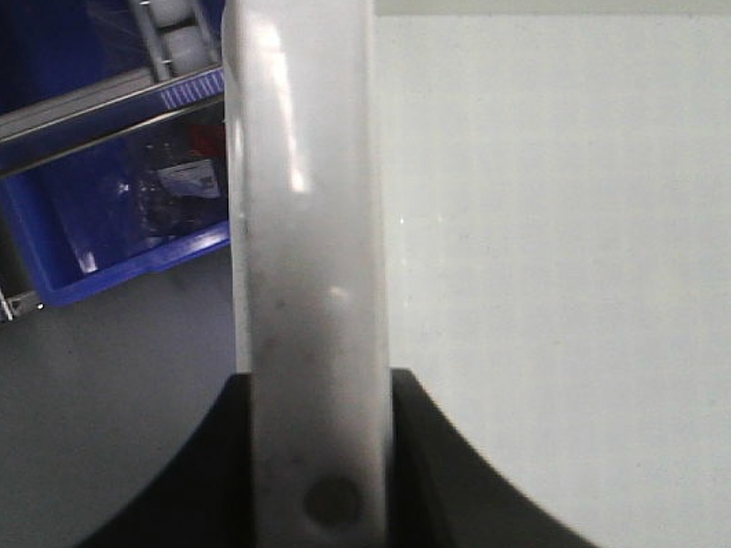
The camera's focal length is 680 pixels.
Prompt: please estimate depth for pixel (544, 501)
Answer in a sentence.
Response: The estimated depth of pixel (544, 501) from the camera is 0.309 meters.

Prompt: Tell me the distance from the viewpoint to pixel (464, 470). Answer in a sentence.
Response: Relative to the camera, pixel (464, 470) sits at a depth of 0.087 meters.

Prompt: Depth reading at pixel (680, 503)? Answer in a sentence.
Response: The distance from the camera to pixel (680, 503) is 0.321 meters.

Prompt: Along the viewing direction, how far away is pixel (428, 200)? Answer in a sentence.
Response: The distance from the camera to pixel (428, 200) is 0.294 meters.

